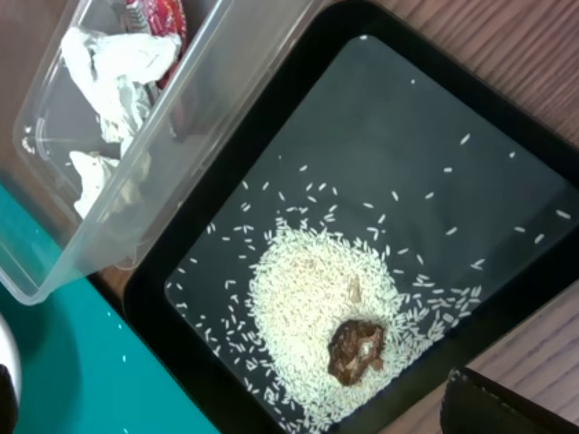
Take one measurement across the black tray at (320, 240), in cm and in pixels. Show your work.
Actual size ≈ 20.7 cm
Edges: (214, 164), (477, 353)
Size in pixels = √((477 - 214)² + (353 - 164)²) = 324 px
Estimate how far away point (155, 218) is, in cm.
34.6
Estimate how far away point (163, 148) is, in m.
0.275
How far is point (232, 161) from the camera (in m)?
0.322
